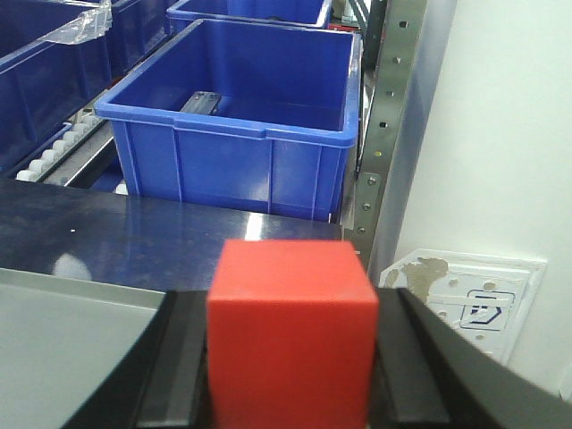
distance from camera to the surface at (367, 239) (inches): 31
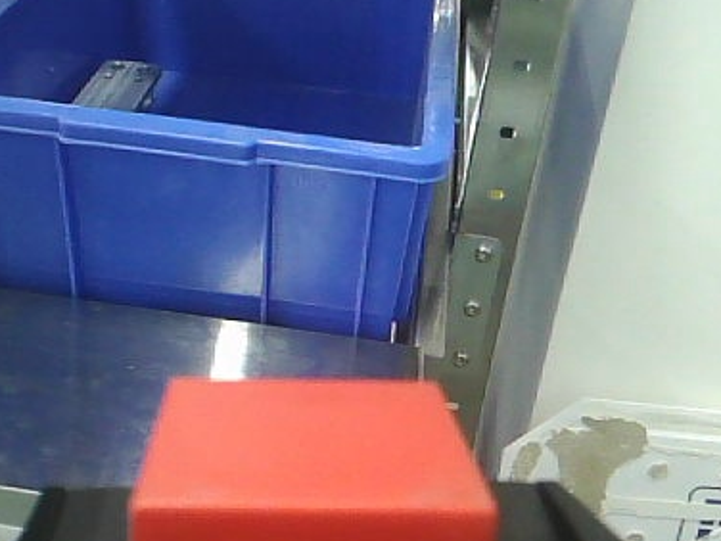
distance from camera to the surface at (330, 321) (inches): 26
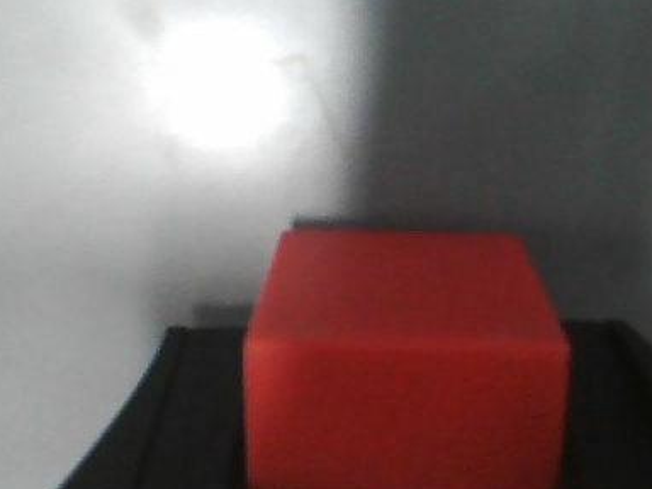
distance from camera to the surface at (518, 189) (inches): 5
